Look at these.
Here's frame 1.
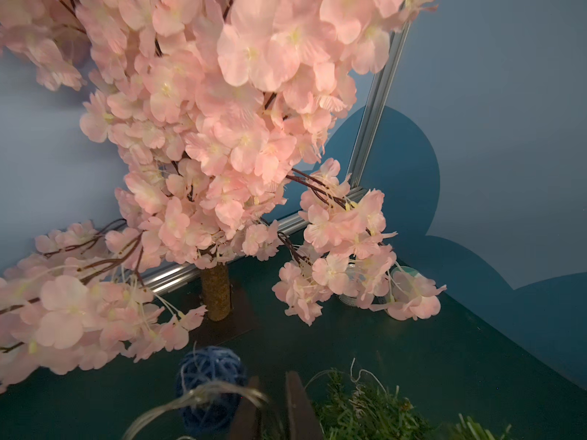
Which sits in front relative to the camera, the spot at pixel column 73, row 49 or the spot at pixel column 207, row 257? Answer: The spot at pixel column 73, row 49 is closer to the camera.
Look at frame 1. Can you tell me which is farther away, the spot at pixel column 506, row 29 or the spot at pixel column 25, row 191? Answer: I'd go with the spot at pixel column 506, row 29.
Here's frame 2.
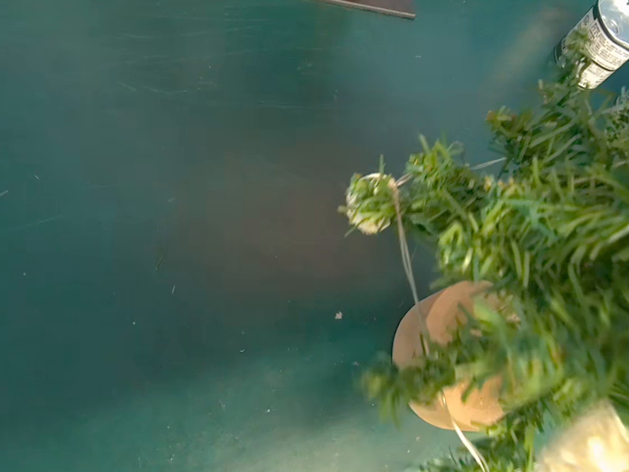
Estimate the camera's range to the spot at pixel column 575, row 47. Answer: About 16.9 in.
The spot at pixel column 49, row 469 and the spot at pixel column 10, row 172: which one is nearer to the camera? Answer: Pretty sure it's the spot at pixel column 49, row 469.
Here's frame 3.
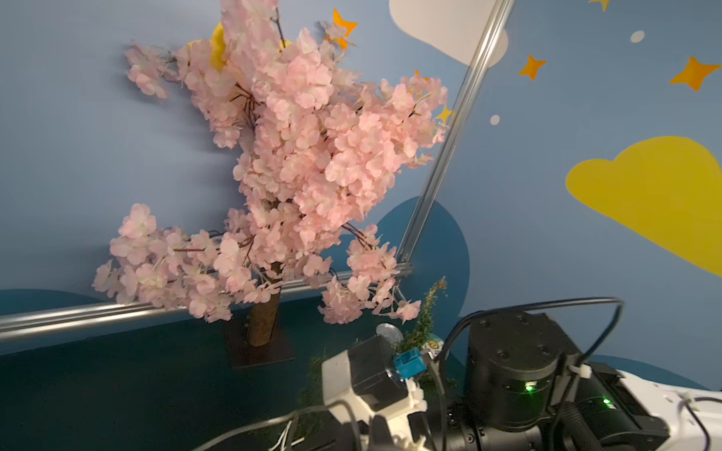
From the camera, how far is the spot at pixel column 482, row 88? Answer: Looks like 35.1 in.
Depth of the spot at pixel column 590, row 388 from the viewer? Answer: Estimated at 8.6 in.
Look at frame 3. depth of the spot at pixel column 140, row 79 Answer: 18.0 in.
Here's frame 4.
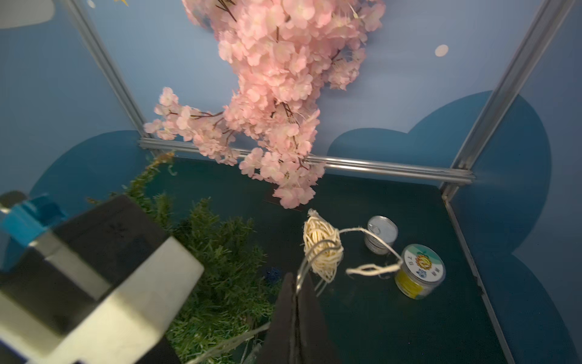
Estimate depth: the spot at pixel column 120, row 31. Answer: Roughly 25.9 in from the viewpoint.
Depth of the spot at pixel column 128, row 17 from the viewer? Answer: 24.5 in, roughly.
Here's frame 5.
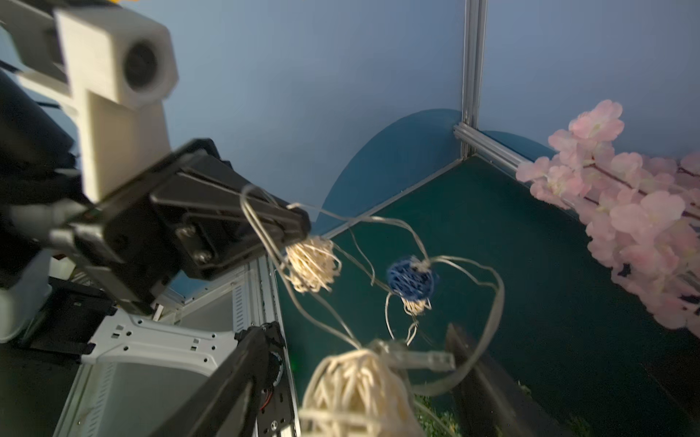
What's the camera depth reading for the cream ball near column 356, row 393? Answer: About 2.9 in.
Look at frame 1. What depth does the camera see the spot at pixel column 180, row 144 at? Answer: 8.7 in, roughly.
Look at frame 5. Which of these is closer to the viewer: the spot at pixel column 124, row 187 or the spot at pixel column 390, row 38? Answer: Looks like the spot at pixel column 124, row 187.
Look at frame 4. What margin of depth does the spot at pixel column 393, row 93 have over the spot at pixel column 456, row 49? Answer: 3.9 in farther.
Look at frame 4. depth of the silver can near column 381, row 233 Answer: 21.6 in, roughly.
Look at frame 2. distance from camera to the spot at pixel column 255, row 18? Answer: About 14.5 in from the camera.
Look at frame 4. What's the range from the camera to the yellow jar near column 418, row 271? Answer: Its depth is about 17.5 in.
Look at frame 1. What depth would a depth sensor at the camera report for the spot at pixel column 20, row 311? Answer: Roughly 5.3 in from the viewpoint.
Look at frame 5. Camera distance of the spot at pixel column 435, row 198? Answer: 29.6 in or so.
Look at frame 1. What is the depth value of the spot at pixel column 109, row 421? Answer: About 13.7 in from the camera.
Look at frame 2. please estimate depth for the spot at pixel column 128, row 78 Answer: Around 12.6 in.
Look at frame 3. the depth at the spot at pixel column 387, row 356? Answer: Roughly 8.0 in from the viewpoint.
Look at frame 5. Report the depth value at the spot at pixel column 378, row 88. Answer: Somewhere near 24.5 in.
